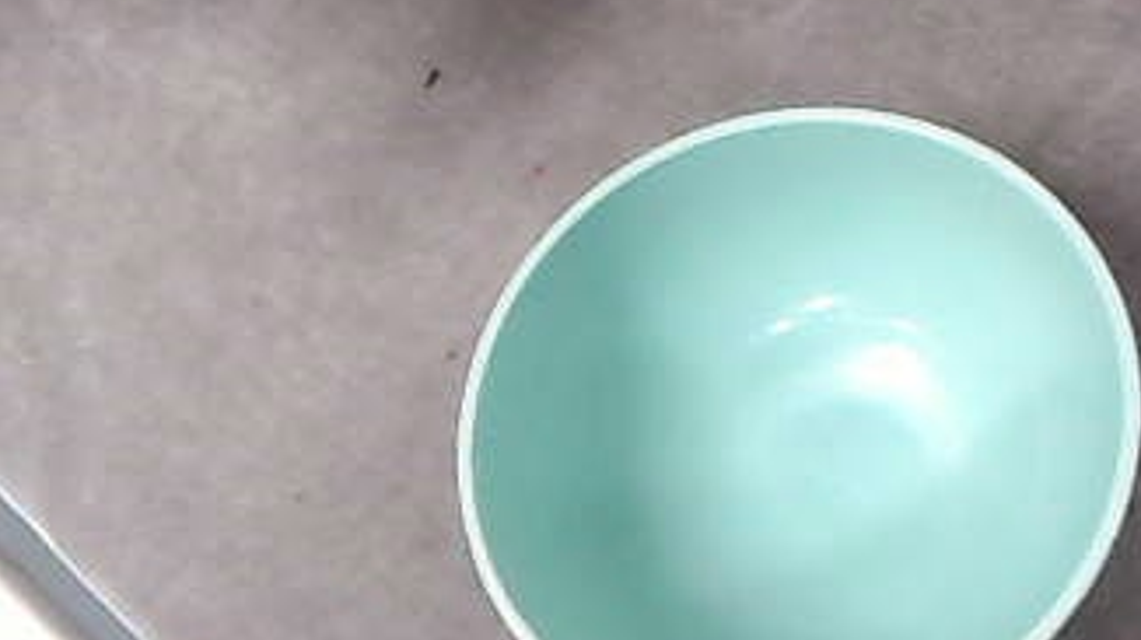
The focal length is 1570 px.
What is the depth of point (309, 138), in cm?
40.8
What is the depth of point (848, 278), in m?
0.320
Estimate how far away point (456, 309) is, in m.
0.374
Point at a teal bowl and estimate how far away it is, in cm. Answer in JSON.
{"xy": [803, 410], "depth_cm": 33.0}
